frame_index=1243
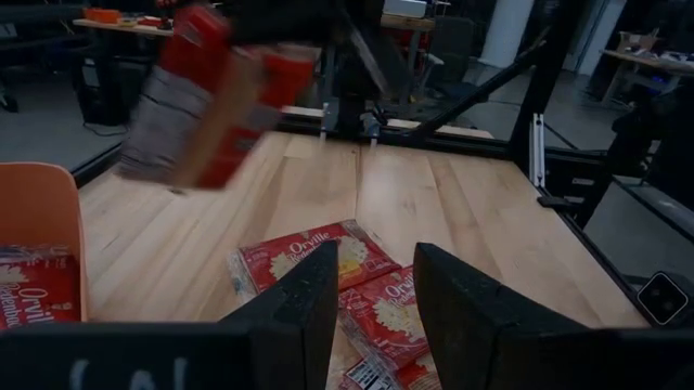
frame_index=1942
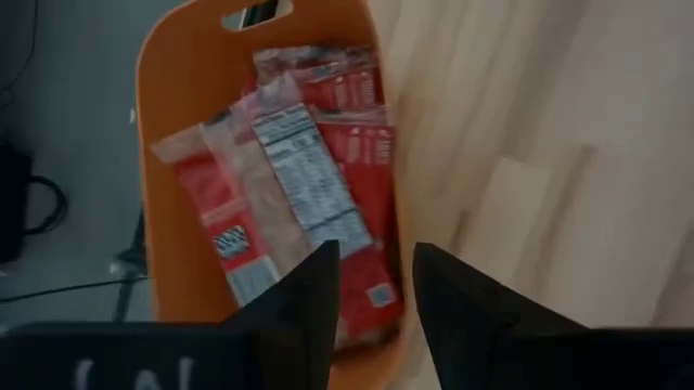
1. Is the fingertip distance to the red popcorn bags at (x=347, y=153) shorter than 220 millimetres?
Yes
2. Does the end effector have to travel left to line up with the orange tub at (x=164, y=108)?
Yes
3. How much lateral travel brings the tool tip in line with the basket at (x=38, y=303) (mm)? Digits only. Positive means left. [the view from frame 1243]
+260
